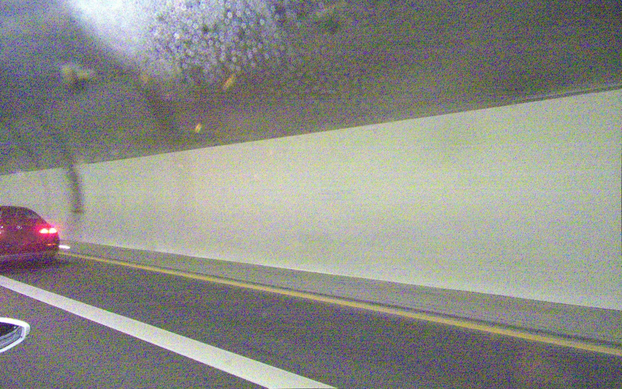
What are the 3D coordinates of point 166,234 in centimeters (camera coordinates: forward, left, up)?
(1001, 455, -103)

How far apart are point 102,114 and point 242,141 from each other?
18.9 feet

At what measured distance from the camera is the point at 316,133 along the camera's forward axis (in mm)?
6953

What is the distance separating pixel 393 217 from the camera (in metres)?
6.28

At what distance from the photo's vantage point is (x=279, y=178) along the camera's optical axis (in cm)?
778

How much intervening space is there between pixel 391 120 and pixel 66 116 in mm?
11883

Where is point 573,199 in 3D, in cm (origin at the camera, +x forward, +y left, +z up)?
(486, -401, 2)

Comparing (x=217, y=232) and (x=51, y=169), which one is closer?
(x=217, y=232)

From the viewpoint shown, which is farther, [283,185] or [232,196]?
[232,196]

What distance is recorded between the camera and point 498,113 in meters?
5.21

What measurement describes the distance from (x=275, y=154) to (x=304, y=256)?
246 centimetres

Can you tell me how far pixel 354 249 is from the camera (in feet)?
21.7

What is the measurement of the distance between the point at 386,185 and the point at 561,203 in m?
2.79

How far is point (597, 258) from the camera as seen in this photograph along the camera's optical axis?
4622 mm

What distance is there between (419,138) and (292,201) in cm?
318

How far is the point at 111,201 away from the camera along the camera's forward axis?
12003mm

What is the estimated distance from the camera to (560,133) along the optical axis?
191 inches

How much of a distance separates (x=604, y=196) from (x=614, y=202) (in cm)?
14

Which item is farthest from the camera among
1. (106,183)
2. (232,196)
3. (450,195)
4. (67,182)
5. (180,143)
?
(67,182)

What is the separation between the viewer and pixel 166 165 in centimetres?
1001

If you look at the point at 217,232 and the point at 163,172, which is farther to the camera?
the point at 163,172

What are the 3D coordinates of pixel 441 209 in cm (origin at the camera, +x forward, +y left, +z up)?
(585, -238, -16)

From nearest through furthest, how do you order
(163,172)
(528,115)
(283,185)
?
1. (528,115)
2. (283,185)
3. (163,172)
